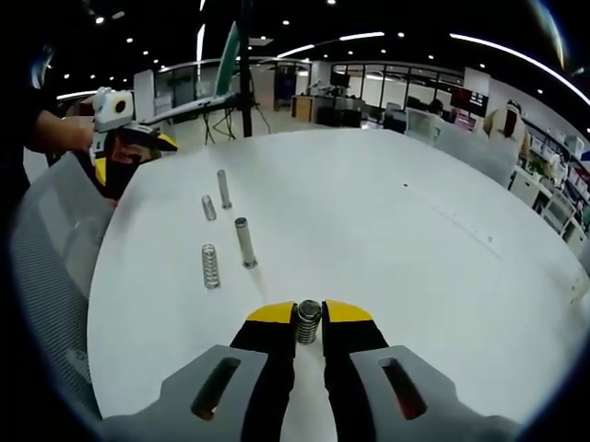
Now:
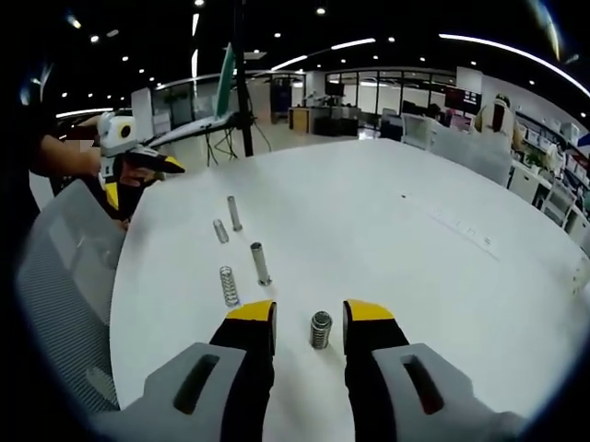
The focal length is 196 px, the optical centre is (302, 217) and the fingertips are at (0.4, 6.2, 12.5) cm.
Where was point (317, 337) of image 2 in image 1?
[304, 330]
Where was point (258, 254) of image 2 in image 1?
[243, 231]
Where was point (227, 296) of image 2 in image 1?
[207, 277]
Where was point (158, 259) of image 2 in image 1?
[142, 235]
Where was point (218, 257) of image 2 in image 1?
[203, 234]
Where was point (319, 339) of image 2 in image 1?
[306, 332]
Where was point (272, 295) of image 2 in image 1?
[257, 278]
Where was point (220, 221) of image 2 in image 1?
[209, 197]
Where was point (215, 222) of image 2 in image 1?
[203, 198]
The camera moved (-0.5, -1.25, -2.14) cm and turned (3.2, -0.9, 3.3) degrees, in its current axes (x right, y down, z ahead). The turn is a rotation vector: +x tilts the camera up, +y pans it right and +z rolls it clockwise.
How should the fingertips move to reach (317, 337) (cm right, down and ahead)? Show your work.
In image 1: (304, 330)
Lens distortion: too large to triangulate
Estimated depth: about 13.7 cm
Right of the camera: about 1.2 cm
Down from the camera: about 9.8 cm
From the fingertips = (right, down, depth) - fingertips = (1.2, 9.8, 13.7) - (0.4, 6.2, 12.5) = (0.8, 3.6, 1.2) cm
Would the fingertips close on that exact spot? no
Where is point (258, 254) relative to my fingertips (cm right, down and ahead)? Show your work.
In image 1: (243, 231)
Lens distortion: small
Without the rotation = (243, 231) rotated by (-3.2, 0.9, -3.3) degrees = (247, 245)
Shift in x = 247 - 258 = -11 px
Pixels from centre = 247 - 302 = -55 px
Depth = (focal length * move right - pixels from centre * move ahead) / shift = (196 * (-0.5) - (-55) * (-2.14)) / (-11) = (-98 - 117.7) / (-11) = -215.7 / (-11) = 19.6 cm
Right of the camera: about -4.5 cm
Down from the camera: about 3.9 cm
From the fingertips = (right, down, depth) - fingertips = (-4.5, 3.9, 19.6) - (0.4, 6.2, 12.5) = (-4.9, -2.3, 7.1) cm
Would the fingertips close on that exact spot? no
